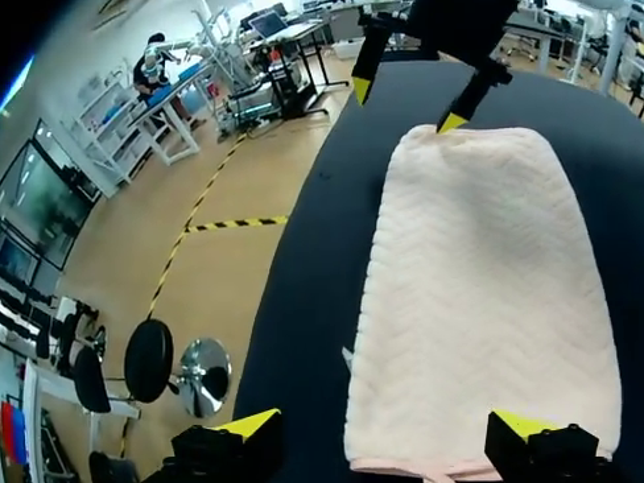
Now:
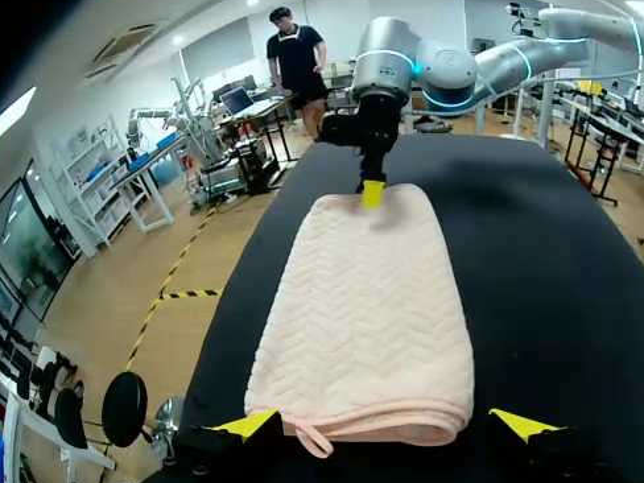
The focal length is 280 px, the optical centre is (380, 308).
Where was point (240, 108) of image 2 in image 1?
[273, 32]
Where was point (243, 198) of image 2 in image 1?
[276, 123]
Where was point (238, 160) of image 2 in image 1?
[271, 84]
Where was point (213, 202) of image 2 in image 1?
[243, 128]
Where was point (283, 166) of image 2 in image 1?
[320, 90]
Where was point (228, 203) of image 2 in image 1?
[260, 129]
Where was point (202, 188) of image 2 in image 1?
[231, 114]
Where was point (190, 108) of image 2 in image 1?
[215, 37]
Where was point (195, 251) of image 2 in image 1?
[224, 179]
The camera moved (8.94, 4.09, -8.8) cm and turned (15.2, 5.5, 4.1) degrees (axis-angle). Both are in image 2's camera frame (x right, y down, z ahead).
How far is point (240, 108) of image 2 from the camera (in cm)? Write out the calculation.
Match in image 1: (273, 32)
Lens distortion: too large to triangulate
Estimated depth ≈ 151.8 cm
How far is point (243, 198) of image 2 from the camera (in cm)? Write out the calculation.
Match in image 1: (276, 123)
Lens distortion: too large to triangulate
Estimated depth ≈ 202.6 cm
